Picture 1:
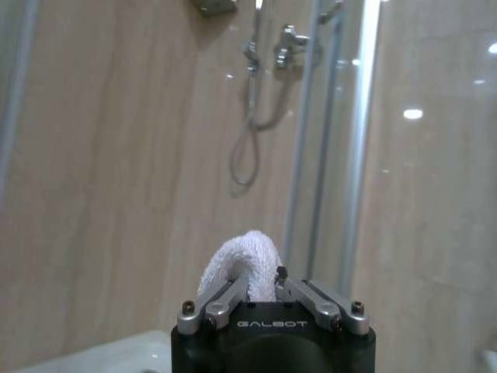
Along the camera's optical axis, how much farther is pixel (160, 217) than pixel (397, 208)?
0.382 m
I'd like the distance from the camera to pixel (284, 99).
1.046 m
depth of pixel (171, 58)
1.188 m
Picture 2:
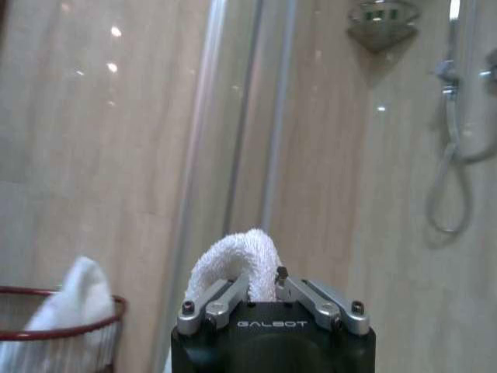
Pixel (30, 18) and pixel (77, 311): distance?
0.609 m
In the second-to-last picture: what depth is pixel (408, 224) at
0.776 m
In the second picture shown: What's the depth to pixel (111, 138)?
0.776 m
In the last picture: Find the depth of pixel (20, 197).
0.669 m
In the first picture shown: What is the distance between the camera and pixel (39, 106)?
0.800 m
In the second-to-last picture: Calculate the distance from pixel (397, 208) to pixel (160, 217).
0.964 m
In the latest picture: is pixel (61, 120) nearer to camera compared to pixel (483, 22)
Yes
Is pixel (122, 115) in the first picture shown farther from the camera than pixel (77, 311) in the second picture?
Yes
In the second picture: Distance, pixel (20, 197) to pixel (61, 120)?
0.185 m
